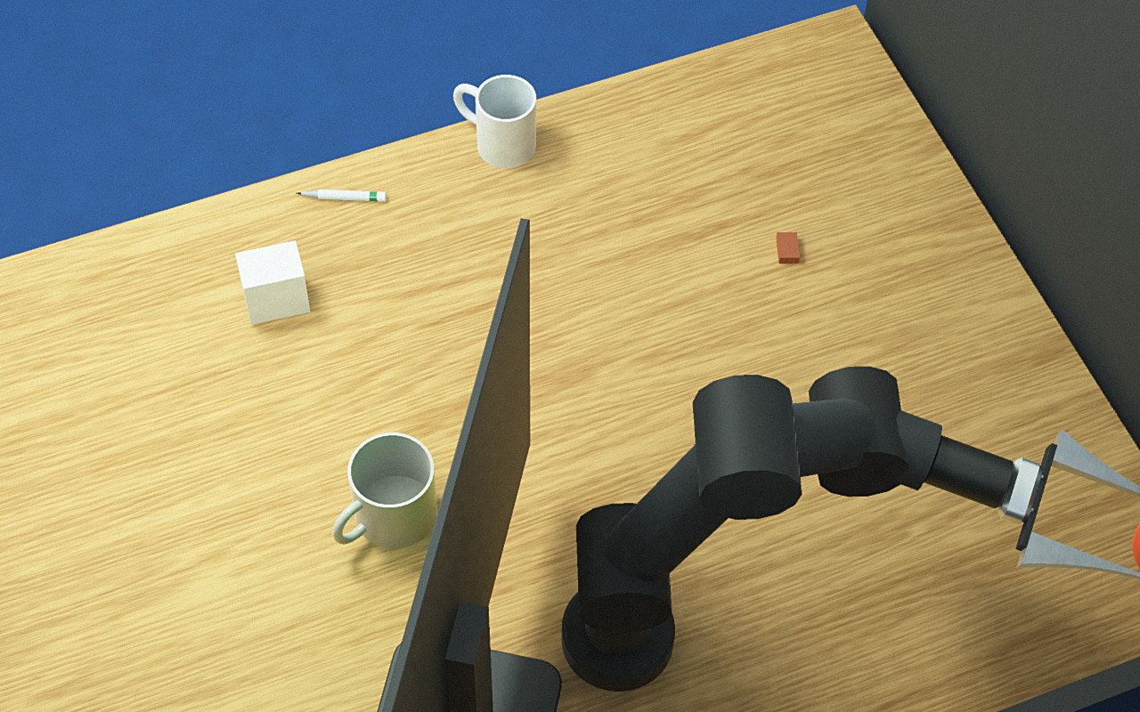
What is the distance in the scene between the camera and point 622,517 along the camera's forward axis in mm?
1868

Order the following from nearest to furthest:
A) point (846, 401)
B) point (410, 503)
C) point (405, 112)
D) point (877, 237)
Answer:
point (846, 401)
point (410, 503)
point (877, 237)
point (405, 112)

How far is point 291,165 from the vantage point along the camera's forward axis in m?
3.427

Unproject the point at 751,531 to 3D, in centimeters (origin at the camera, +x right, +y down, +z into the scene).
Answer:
(18.7, 18.2, 209.0)

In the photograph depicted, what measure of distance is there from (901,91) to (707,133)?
9.60 inches

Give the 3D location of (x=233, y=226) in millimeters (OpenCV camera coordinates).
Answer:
(-381, -147, 2292)

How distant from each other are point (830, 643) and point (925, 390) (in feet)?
1.062

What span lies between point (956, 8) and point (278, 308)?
83.2 cm

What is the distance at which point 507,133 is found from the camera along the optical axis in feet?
7.516

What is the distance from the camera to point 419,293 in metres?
2.246

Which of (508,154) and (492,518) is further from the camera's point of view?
(508,154)

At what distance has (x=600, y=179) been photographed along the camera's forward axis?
7.668ft

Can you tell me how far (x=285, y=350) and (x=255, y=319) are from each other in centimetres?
4.9

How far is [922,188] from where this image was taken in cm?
233.7

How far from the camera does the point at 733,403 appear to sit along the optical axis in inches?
66.21

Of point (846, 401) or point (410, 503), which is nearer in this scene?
point (846, 401)

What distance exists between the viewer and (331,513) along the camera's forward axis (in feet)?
6.870
